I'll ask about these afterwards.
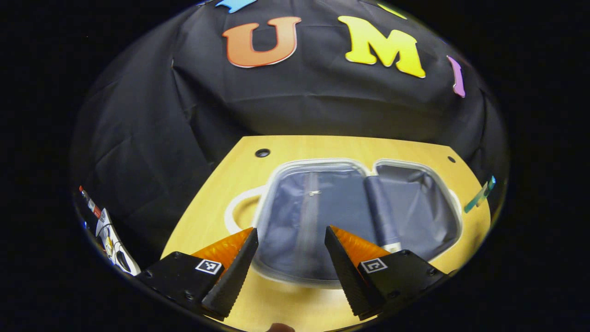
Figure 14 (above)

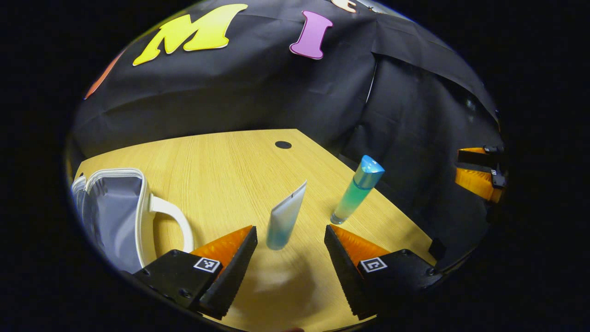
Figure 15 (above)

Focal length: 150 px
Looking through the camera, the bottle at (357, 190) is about 185 mm away.
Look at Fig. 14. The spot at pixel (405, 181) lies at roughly 323 mm from the camera.
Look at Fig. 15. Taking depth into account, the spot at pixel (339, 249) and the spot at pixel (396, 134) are 807 mm apart.
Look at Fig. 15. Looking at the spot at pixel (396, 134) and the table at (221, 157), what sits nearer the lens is the table at (221, 157).
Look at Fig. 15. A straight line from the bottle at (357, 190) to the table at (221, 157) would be 321 mm long.
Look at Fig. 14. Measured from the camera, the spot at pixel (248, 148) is 559 mm away.
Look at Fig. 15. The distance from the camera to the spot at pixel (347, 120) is 671 mm.
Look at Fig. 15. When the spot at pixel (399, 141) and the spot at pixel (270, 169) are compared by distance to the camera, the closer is the spot at pixel (270, 169).
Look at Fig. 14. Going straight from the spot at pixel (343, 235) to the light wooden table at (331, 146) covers 441 mm.
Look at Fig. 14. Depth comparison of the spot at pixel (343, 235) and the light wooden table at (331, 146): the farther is the light wooden table at (331, 146).
